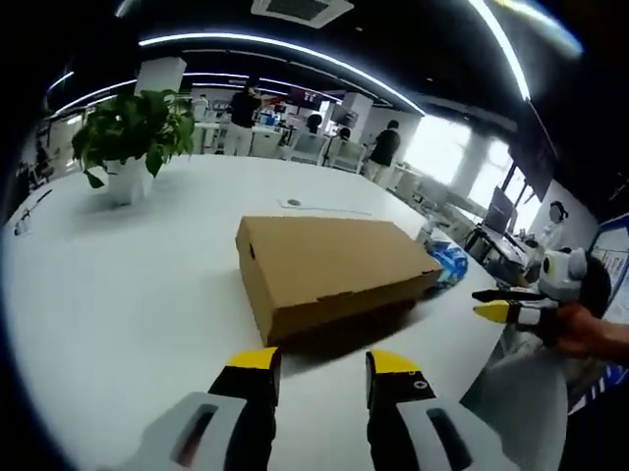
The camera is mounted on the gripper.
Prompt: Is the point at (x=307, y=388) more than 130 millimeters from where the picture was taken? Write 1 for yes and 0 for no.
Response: 1

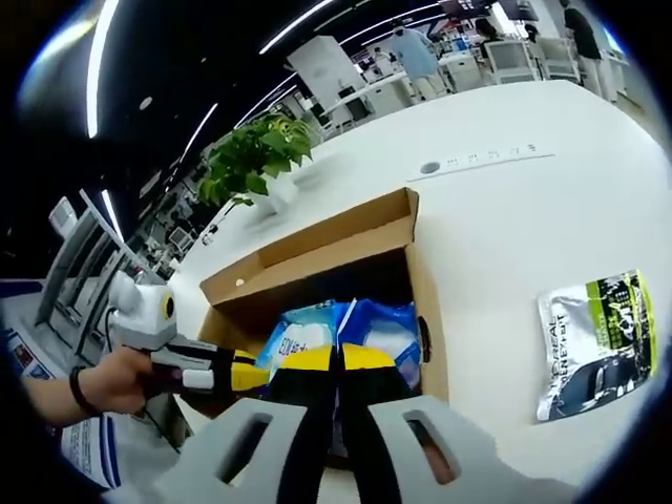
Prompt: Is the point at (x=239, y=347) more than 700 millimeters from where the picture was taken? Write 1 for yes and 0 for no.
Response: 0

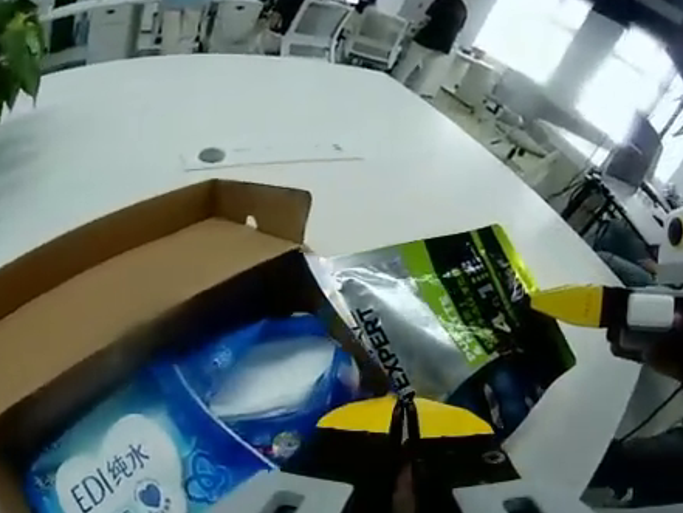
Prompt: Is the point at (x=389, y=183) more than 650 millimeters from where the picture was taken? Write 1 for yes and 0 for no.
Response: 0

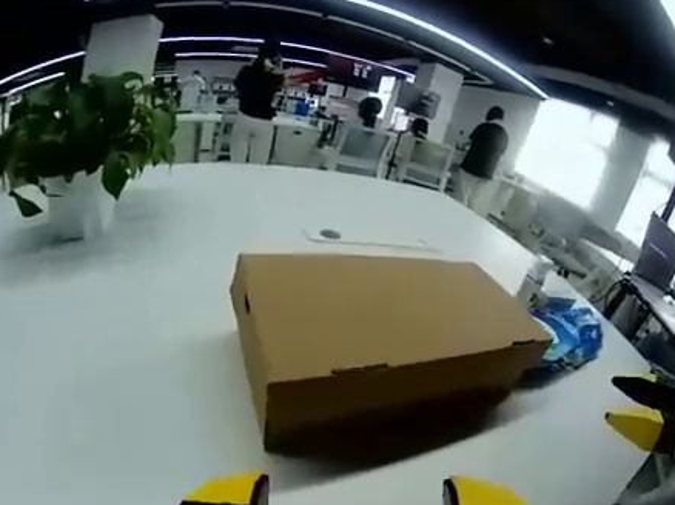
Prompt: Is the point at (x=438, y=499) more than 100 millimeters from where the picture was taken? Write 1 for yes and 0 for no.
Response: 1

